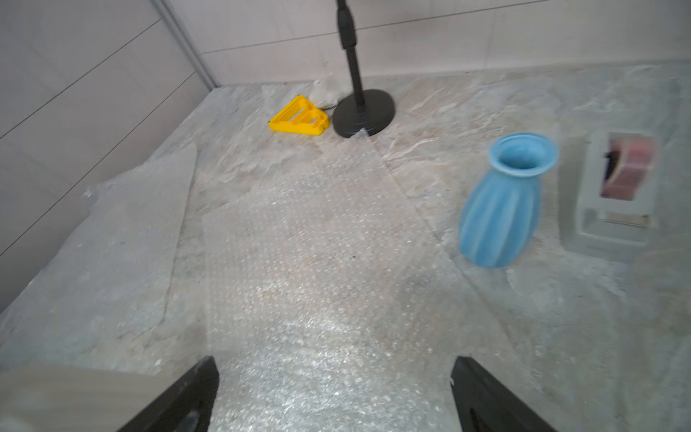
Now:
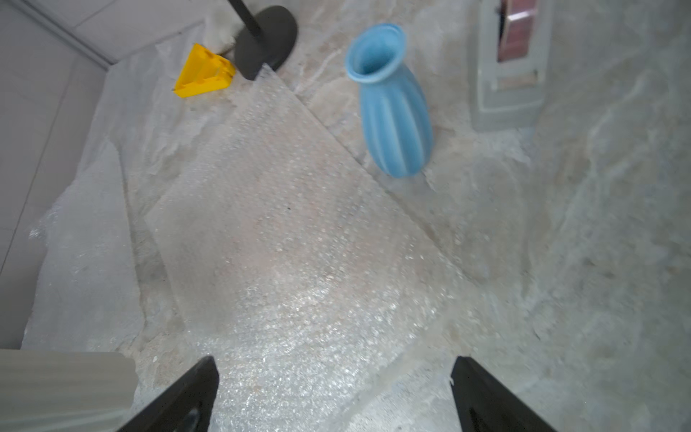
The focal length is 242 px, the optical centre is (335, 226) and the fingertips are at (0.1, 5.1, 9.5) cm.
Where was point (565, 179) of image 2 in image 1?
[667, 328]
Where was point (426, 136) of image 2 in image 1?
[528, 238]
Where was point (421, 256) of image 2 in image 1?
[496, 354]
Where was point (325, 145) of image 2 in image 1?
[403, 212]
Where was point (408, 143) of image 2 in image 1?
[512, 238]
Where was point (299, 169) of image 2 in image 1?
[373, 224]
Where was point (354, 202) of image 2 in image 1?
[426, 273]
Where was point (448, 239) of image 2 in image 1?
[527, 347]
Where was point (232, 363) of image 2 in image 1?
[247, 399]
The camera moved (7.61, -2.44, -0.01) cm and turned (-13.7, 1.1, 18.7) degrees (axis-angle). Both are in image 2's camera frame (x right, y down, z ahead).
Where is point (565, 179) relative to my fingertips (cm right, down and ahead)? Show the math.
Same point in image 1: (667, 328)
Lens distortion: small
Without the rotation = (667, 328) rotated by (13.7, -1.1, -18.7) degrees = (654, 161)
Shift in x = 654 - 565 = 89 px
Pixels from centre = 654 - 335 = 319 px
Depth = (focal length * move right - pixels from centre * move ahead) / shift = (242 * 7.61 - 319 * (-0.01)) / 89 = (1841.62 - (-3.19)) / 89 = 1844.81 / 89 = 20.7 cm
Right of the camera ≈ 19.8 cm
Down from the camera ≈ -3.8 cm
Offset = (right, down, depth) - fingertips = (19.8, -3.8, 20.7) - (0.1, 5.1, 9.5) = (19.7, -8.9, 11.2) cm
Is that point where the fingertips would close? no
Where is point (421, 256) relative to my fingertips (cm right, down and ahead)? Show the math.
Same point in image 1: (496, 354)
Lens distortion: small
Without the rotation = (496, 354) rotated by (13.7, -1.1, -18.7) degrees = (500, 236)
Shift in x = 500 - 421 = 79 px
Pixels from centre = 500 - 335 = 165 px
Depth = (focal length * move right - pixels from centre * move ahead) / shift = (242 * 7.61 - 165 * (-0.01)) / 79 = (1841.62 - (-1.65)) / 79 = 1843.27 / 79 = 23.3 cm
Right of the camera ≈ 8.3 cm
Down from the camera ≈ 2.6 cm
Offset = (right, down, depth) - fingertips = (8.3, 2.6, 23.3) - (0.1, 5.1, 9.5) = (8.2, -2.5, 13.8) cm
Is that point where the fingertips would close? no
